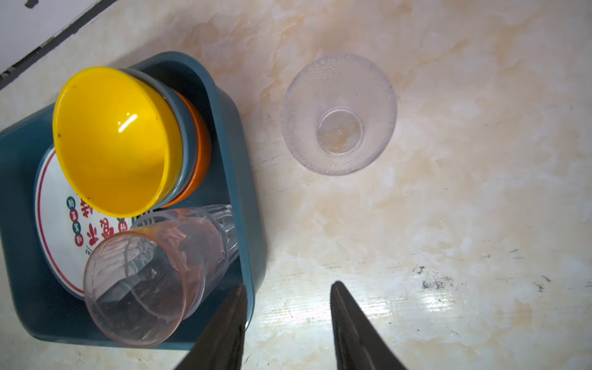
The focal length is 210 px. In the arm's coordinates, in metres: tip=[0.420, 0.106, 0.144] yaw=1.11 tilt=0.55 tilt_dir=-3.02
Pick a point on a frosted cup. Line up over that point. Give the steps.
Frosted cup: at (192, 256)
Spot straight below the gripper: (325, 225)
Error right in the picture ≈ -0.079 m
Error up in the picture ≈ -0.003 m
Picture right, in the arm's axes = (cos(yaw), sin(yaw)) = (cos(1.11), sin(1.11)) = (0.445, 0.896)
Picture up, in the arm's axes = (-sin(yaw), cos(yaw)) = (-0.896, 0.445)
Move = error right × picture right + error up × picture up = -0.079 × (0.445, 0.896) + (-0.003) × (-0.896, 0.445) = (-0.032, -0.072) m
New position = tip + move = (0.420, 0.106) + (-0.032, -0.072) = (0.388, 0.034) m
Distance to move = √((-0.032)² + (-0.072)²) = 0.079 m
Lined up before moving (within 0.02 m)? 0.079 ≥ 0.02, so no
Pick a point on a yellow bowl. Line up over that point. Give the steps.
Yellow bowl: at (118, 143)
Spot straight below the gripper: (325, 225)
Error right in the picture ≈ -0.190 m
Error up in the picture ≈ 0.079 m
Picture right, in the arm's axes = (cos(yaw), sin(yaw)) = (cos(1.11), sin(1.11)) = (0.445, 0.896)
Picture up, in the arm's axes = (-sin(yaw), cos(yaw)) = (-0.896, 0.445)
Move = error right × picture right + error up × picture up = -0.190 × (0.445, 0.896) + 0.079 × (-0.896, 0.445) = (-0.155, -0.135) m
New position = tip + move = (0.420, 0.106) + (-0.155, -0.135) = (0.265, -0.029) m
Distance to move = √((-0.155)² + (-0.135)²) = 0.206 m
Lined up before moving (within 0.02 m)? 0.206 ≥ 0.02, so no
